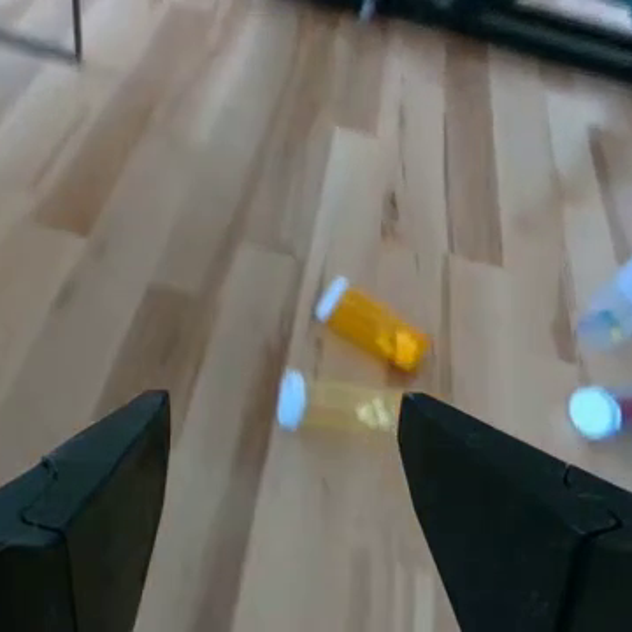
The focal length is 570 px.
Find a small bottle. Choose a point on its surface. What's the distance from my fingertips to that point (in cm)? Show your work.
Where the fingertips would meet: at (297, 420), depth ≈ 11.0 cm
Small bottle: at (364, 322), depth ≈ 32.0 cm
Ahead = object depth - fingertip depth = 32.0 - 11.0 = 21.0 cm
Right of the fingertips ≈ 5.7 cm
Down from the fingertips ≈ -1.8 cm
Straight-line distance = √(ahead² + right² + down²) = √(21.0² + 5.7² + (-1.8)²) = 21.8 cm
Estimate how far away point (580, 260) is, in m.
0.399
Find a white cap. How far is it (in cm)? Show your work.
Position in the image: (594, 406)
Opposite edges: (595, 387), (595, 439)
Apparent size = 439 - 387 = 52 px
True size ≈ 2.9 cm
Depth = focal length · true size / apparent size = 570 · 2.9 / 52 = 31.8 cm
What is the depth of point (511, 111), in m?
0.495
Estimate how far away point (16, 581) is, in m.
0.048
